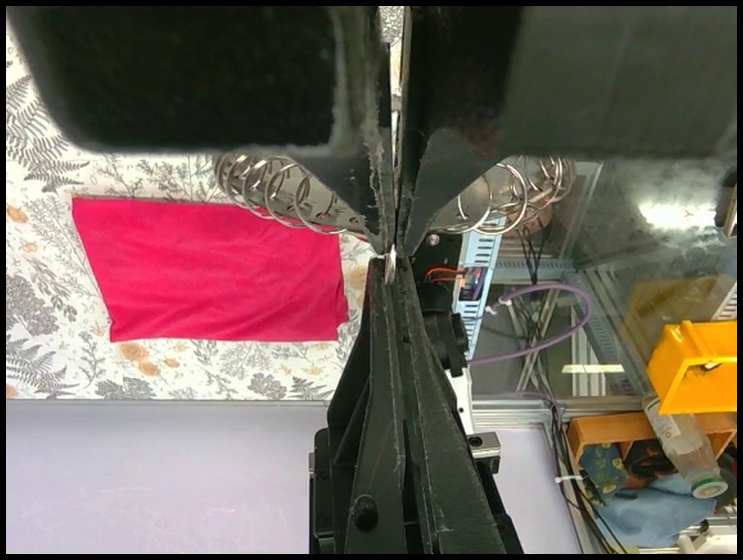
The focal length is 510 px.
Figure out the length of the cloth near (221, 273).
29.7 cm.
